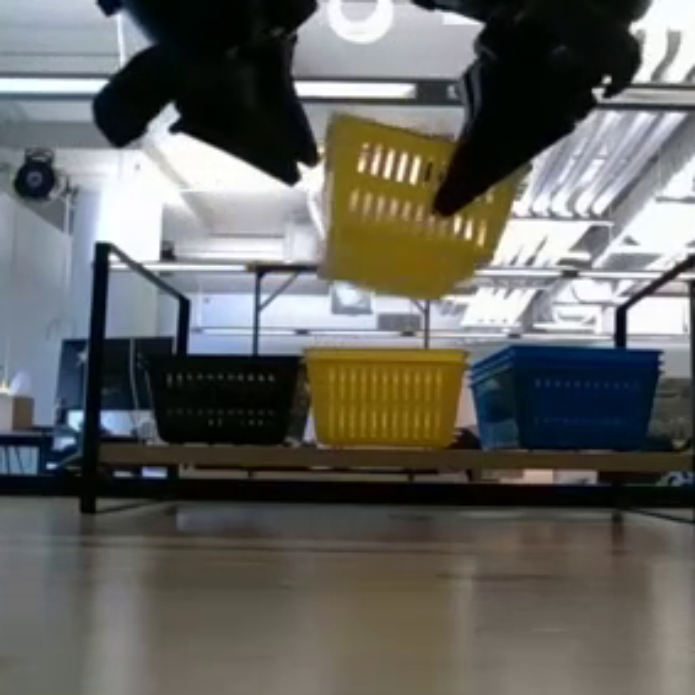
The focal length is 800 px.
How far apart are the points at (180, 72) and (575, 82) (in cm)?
19.7
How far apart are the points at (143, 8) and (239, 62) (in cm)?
6.8
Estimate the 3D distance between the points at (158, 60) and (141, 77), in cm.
1.2
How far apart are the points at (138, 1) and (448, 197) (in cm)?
20.3
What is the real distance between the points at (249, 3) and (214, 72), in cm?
6.4
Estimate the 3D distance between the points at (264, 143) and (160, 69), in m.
0.090
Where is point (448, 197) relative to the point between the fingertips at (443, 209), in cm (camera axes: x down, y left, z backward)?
-0.5, -0.2, 0.7
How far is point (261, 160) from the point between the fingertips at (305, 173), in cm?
3.1
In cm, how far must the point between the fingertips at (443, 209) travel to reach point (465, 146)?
3.6
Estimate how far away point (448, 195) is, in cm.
43.1
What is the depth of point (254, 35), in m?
0.505
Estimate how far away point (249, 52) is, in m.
0.490
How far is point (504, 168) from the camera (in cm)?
42.3
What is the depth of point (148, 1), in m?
0.440
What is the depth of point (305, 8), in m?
0.511
